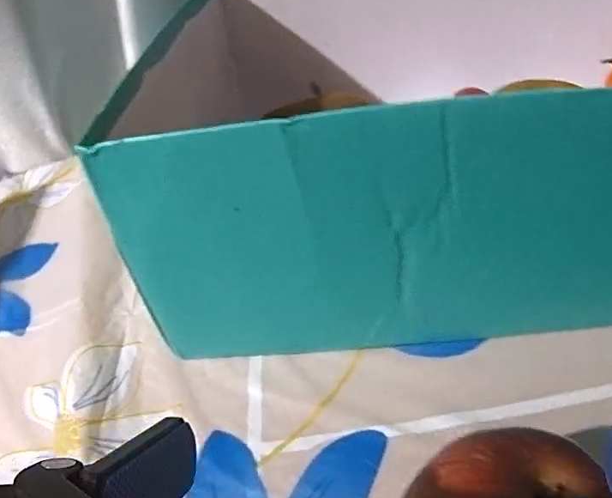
Compute the depth of pixel [505, 367] in camera coordinates. Roughly is fine.

24 cm

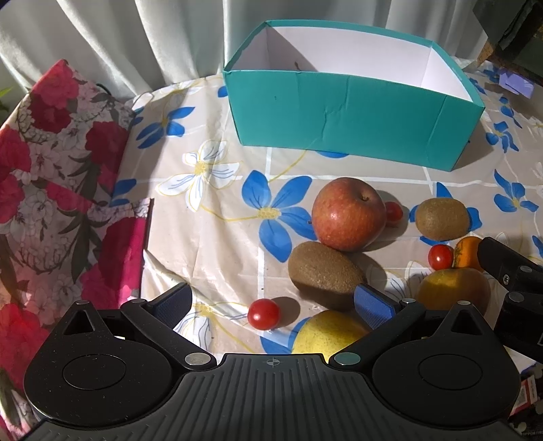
Compute the depth of pixel [358, 146] in camera coordinates. Roughly is fine.

28 cm

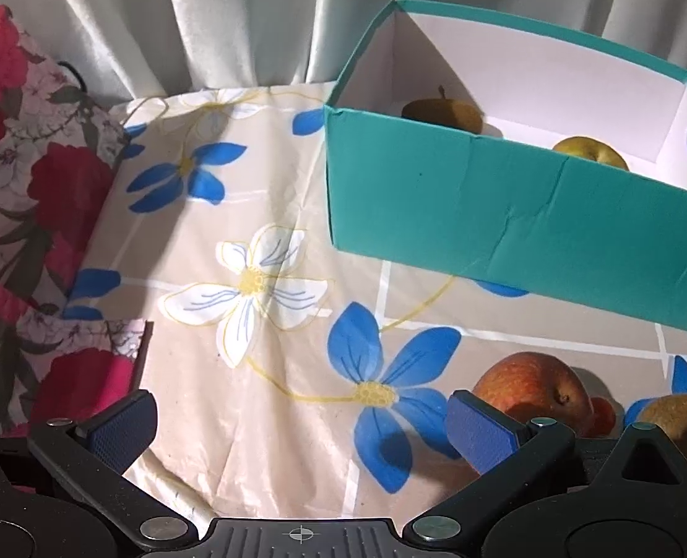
Compute the depth of pixel [205, 509] in camera coordinates. Roughly is fine.

20 cm

